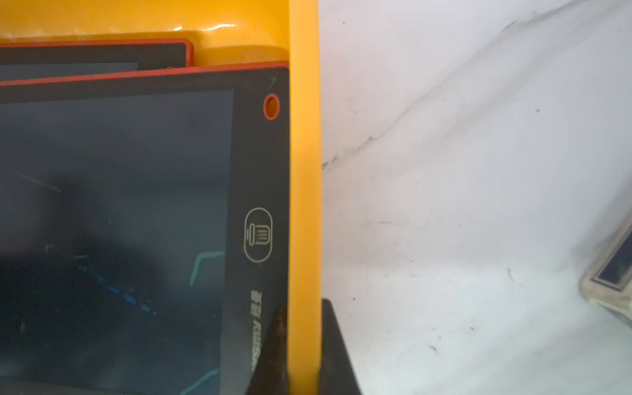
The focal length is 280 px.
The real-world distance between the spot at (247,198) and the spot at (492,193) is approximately 11.1 cm.
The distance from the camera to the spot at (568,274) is 13.5 cm.
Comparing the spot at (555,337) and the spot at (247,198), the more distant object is the spot at (555,337).
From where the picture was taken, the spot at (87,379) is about 11.6 cm away.
